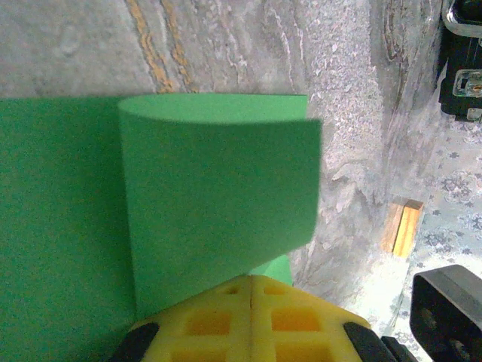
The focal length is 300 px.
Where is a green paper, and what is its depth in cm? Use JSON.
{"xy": [221, 167], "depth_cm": 6.8}
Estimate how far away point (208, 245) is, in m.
0.071
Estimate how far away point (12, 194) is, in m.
0.039
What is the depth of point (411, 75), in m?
0.199
